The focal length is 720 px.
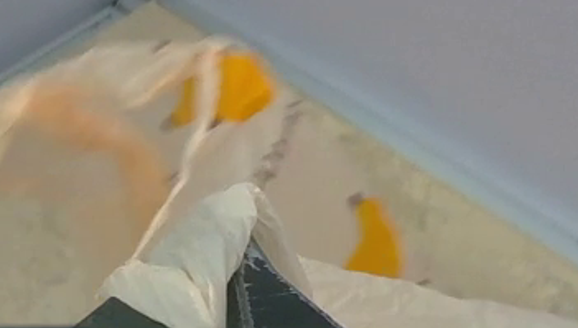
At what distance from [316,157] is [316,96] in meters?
0.073

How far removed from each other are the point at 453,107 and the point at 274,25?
198 mm

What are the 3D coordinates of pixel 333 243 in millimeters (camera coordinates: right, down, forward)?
(32, 59, 557)

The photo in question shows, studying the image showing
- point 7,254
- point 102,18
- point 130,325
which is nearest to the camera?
point 130,325

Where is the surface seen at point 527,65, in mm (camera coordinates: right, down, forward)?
(165, -70, 512)

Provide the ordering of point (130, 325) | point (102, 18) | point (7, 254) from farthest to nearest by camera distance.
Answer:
point (102, 18)
point (7, 254)
point (130, 325)

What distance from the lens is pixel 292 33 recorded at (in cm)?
67.6

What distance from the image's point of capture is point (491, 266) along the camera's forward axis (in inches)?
21.50

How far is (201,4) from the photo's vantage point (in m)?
0.741

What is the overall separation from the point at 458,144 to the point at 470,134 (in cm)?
1.7

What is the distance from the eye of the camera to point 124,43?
70.1 centimetres

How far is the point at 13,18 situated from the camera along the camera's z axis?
705 millimetres

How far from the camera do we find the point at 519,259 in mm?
551

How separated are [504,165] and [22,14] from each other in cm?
48.8

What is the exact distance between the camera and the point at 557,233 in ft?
1.866

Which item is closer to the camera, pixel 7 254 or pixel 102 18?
pixel 7 254

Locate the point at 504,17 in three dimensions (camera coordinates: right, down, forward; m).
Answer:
(0.148, -0.102, 0.501)

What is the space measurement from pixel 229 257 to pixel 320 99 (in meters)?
0.548

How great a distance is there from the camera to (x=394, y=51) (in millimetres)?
595

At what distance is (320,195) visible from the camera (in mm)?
586

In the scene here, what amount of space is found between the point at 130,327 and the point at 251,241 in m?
0.040

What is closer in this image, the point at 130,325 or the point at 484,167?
the point at 130,325

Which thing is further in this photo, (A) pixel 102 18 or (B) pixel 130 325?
(A) pixel 102 18
